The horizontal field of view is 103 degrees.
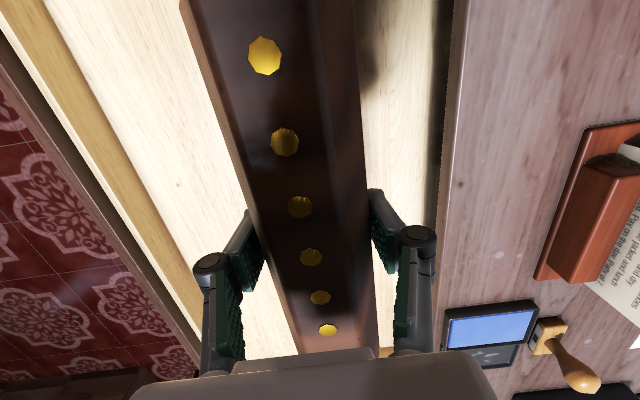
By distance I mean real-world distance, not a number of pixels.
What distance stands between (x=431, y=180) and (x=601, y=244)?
0.568 feet

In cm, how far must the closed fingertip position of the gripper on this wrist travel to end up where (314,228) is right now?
5.6

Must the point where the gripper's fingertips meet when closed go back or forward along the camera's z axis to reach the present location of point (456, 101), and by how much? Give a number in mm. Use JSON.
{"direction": "forward", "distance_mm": 51}

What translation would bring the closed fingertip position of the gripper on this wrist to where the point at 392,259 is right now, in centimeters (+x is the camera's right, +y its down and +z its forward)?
(3.7, 1.5, -3.7)

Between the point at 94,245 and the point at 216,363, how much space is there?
1535mm

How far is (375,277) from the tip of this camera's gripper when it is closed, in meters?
0.327

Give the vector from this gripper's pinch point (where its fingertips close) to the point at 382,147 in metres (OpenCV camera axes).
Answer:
(0.083, -0.081, 0.174)

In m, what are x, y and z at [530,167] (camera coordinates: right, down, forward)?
(0.194, -0.030, 0.237)

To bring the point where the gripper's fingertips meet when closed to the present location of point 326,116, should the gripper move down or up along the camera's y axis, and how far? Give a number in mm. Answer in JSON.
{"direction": "up", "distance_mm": 40}

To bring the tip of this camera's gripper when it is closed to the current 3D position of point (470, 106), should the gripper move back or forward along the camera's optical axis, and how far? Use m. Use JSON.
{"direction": "forward", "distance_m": 0.051}

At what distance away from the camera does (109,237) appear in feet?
1.007

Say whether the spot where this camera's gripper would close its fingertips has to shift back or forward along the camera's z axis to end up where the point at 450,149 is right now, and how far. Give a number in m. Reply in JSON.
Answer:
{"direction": "forward", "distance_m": 0.072}

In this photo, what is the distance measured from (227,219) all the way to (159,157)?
11.9cm

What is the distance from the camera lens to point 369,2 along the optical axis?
0.258 metres

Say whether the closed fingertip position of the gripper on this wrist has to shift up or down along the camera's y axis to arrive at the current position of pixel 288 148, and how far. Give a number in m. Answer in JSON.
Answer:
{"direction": "up", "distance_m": 0.030}

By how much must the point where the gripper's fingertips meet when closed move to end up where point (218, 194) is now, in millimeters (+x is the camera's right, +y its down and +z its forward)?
(-139, -21, 201)

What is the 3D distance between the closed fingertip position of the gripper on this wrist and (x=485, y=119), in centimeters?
17.2

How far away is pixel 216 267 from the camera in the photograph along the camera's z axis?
0.367 ft

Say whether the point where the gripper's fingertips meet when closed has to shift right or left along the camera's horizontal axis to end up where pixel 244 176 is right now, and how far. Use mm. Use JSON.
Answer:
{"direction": "left", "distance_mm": 25}

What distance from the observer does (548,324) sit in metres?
0.334
